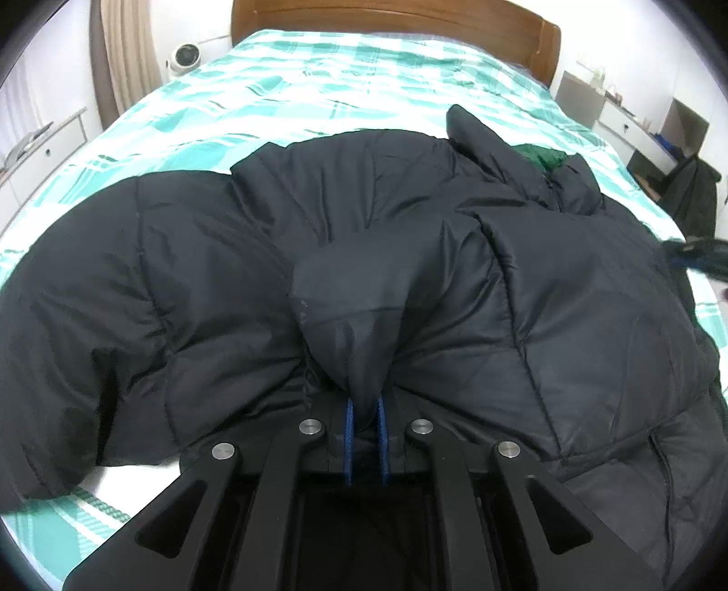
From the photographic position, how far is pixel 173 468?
3.15 inches

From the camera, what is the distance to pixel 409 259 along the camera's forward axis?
120 mm

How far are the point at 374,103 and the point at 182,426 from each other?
48.5 cm

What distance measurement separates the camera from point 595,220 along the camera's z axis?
0.17 meters

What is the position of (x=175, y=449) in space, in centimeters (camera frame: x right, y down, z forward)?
(-7.4, 6.0, 7.9)

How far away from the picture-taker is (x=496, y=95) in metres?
0.75

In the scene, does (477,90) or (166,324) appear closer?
(166,324)

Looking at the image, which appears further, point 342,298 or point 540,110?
point 540,110

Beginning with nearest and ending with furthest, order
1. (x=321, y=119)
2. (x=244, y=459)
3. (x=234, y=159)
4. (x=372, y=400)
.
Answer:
(x=244, y=459) → (x=372, y=400) → (x=234, y=159) → (x=321, y=119)

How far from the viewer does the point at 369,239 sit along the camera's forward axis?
0.13 metres

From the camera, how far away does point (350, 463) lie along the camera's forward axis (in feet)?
0.23

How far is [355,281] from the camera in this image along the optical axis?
110 millimetres

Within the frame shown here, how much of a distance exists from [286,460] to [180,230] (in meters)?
0.11

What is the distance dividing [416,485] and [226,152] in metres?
0.29

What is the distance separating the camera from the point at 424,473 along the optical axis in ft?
0.21

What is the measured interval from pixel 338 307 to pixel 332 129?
0.26 m

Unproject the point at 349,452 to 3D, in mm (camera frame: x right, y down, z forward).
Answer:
(-4, 45, 72)

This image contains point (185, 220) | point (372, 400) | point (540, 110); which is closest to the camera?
point (372, 400)

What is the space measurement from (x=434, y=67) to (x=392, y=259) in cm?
116.2

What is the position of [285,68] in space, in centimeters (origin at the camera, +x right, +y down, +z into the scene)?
(-22.1, -65.2, 58.1)

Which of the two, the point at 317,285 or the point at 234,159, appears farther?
the point at 234,159

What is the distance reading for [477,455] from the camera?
0.07 metres
